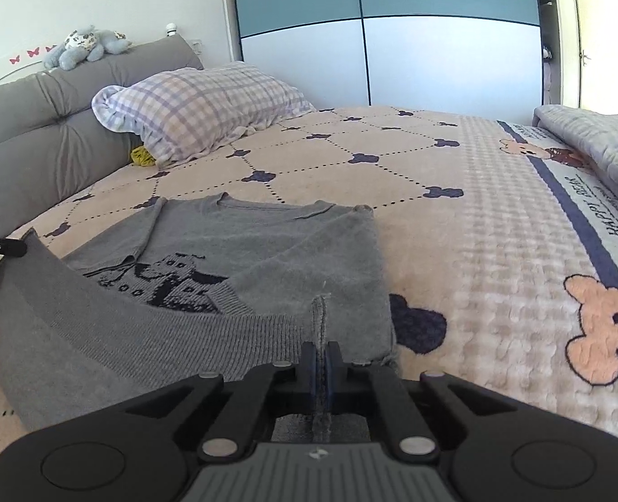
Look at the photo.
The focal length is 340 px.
I want to know how far the point at (403, 231) is from the camera. Answer in mm.
350 millimetres.
How far is the point at (275, 271) from me, looking through this camera (mm)?
283 millimetres.
Could you estimate how far the point at (327, 282) is from the camera (mm)?
260 millimetres.
Depth of the point at (259, 168) from the viewer (mm)?
630 millimetres.
camera to the point at (321, 246) distance pls
Answer in mm.
308 millimetres.
